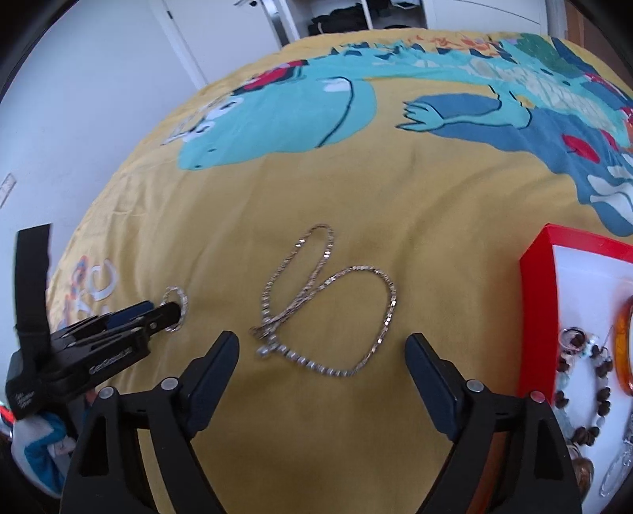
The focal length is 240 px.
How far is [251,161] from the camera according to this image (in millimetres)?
230

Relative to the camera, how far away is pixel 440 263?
128mm

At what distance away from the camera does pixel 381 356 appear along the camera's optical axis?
0.116 metres

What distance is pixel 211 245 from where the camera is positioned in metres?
0.186

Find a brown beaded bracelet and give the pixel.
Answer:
(601, 395)

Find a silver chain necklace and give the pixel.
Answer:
(391,305)

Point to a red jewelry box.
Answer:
(534, 297)

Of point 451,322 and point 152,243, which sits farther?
point 152,243

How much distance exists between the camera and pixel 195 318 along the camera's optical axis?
15.9 centimetres

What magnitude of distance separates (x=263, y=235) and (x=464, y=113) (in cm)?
24.3

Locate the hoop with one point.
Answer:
[178, 291]

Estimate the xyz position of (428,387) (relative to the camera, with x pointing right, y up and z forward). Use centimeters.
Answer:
(4.2, -4.6, 8.2)

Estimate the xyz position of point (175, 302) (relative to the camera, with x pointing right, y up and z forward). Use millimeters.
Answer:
(-118, -26, 170)

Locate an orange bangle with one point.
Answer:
(620,348)

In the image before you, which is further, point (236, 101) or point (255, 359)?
point (236, 101)

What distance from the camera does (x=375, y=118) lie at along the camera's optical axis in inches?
8.49

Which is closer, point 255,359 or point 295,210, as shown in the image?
point 255,359

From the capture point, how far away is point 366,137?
7.88 inches

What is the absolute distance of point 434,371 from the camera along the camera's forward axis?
81mm

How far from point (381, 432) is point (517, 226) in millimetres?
147

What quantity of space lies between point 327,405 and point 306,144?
0.221m

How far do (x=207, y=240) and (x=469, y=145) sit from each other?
24.1 cm
